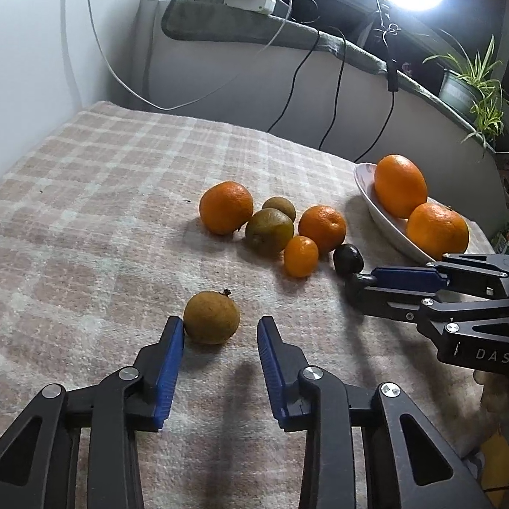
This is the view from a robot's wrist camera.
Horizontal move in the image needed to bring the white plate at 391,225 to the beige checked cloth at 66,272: left.
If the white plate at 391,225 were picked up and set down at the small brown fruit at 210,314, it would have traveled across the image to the left.
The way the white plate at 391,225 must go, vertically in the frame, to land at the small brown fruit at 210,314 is down.
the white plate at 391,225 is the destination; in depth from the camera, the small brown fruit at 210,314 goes farther
